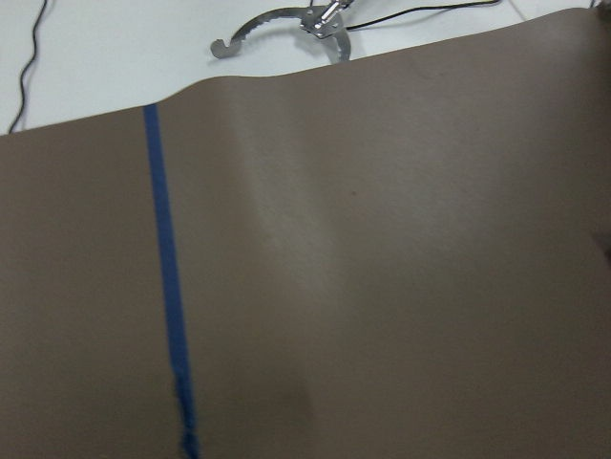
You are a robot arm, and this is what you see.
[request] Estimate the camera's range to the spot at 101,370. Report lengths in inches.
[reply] Roughly 9.5 inches.
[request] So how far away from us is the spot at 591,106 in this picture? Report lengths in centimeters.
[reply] Roughly 31.5 centimeters.
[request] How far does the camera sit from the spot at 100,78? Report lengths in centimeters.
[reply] Roughly 48.7 centimeters.
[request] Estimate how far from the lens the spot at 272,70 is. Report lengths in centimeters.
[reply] Roughly 48.7 centimeters.
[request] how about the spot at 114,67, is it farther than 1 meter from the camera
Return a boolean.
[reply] False
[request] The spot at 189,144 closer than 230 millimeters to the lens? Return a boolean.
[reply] False
